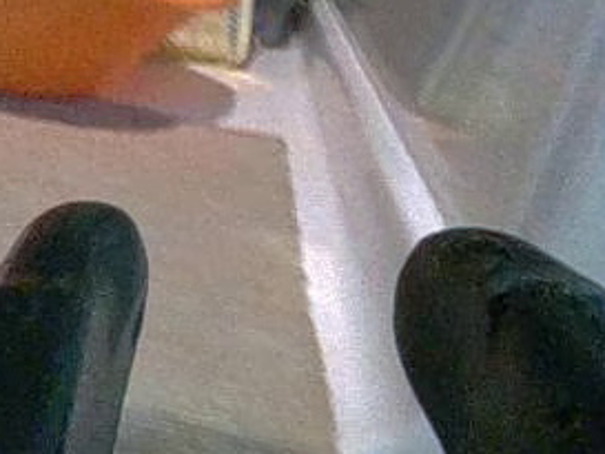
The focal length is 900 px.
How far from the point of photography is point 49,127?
1.095ft

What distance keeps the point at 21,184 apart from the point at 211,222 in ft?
0.202

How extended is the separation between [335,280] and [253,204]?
66mm

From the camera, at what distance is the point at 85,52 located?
1.124 ft

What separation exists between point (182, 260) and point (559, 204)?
116 millimetres

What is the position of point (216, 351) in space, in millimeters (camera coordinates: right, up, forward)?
(-21, -29, 210)

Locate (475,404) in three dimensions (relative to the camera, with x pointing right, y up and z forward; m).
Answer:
(0.016, -0.017, 0.087)

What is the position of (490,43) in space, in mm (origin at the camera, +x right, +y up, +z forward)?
(47, 47, 234)

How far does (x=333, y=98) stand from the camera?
421 mm

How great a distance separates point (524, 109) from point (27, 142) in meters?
0.184

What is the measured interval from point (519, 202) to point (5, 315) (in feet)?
0.443

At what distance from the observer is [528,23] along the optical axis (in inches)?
8.21

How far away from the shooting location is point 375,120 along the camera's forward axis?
0.338m

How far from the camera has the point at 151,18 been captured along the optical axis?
334mm

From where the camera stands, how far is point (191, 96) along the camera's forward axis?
0.438 meters

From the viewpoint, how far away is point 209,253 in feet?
0.859

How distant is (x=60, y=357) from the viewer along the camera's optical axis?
69 mm

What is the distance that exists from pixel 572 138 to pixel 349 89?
0.757 feet
